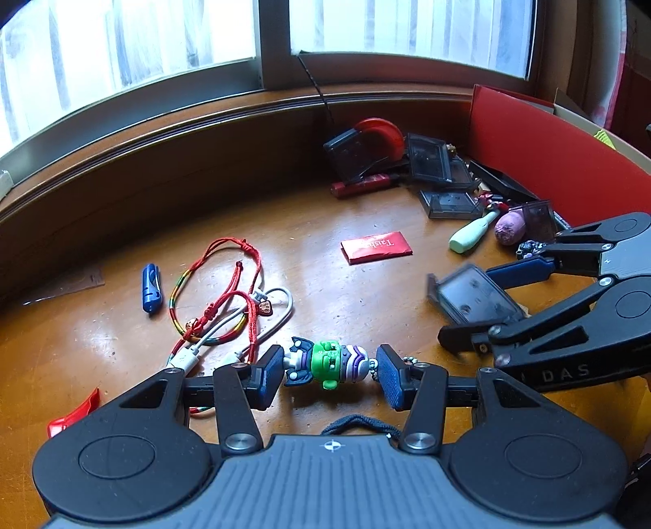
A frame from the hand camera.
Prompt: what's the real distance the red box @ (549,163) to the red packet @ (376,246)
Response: Roughly 261 mm

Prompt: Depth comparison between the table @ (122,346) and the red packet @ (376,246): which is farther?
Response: The red packet

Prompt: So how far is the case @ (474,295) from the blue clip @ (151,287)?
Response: Roughly 241 mm

